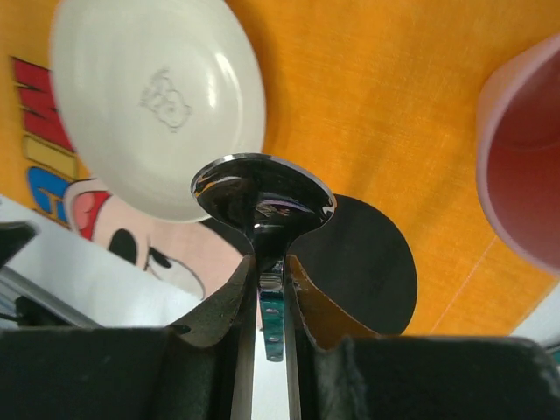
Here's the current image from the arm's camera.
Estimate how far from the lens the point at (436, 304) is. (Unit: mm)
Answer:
It's about 270 mm away.
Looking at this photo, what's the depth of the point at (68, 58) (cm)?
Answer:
That's 28.2 cm.
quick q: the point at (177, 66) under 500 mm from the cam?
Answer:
Yes.
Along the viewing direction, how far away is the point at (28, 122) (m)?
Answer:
It's roughly 0.356 m from the lens.
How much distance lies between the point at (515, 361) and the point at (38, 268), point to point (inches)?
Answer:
~22.1 in
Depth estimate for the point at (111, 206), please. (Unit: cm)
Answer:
Somewhere near 36.2 cm.
